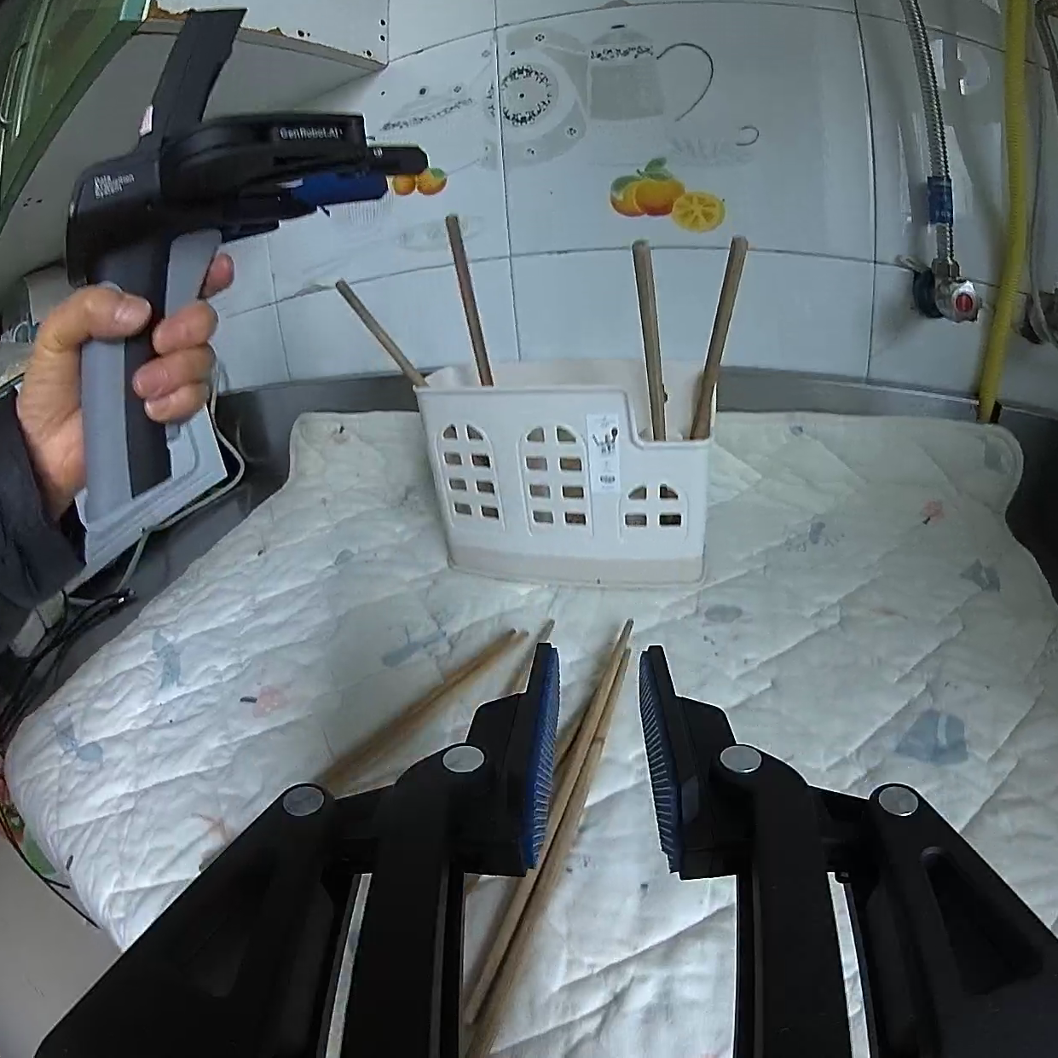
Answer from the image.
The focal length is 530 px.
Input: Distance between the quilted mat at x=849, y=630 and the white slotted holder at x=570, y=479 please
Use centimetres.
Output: 20.5 centimetres
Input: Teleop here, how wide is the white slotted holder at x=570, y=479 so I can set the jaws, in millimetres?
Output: 191 millimetres
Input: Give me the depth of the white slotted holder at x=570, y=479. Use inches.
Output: 13.0 inches
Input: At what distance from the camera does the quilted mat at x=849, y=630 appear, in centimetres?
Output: 30.6 centimetres
